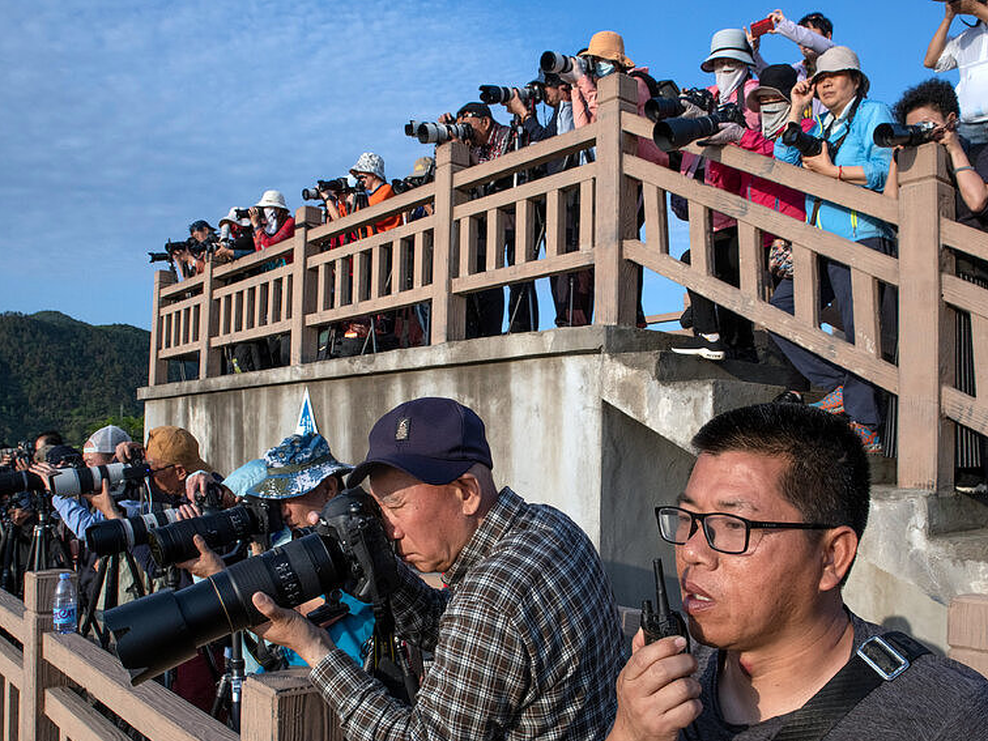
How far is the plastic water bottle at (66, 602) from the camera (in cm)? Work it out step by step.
Edge pixels: (64, 572), (64, 633)
Physical size ≈ 23.2 cm
Size in the image = 633 - 572 = 61 px
Focal length ≈ 870 px
Distance from the camera = focal length * physical size / size in the image = 870 * 23.2 / 61 = 330.9 cm
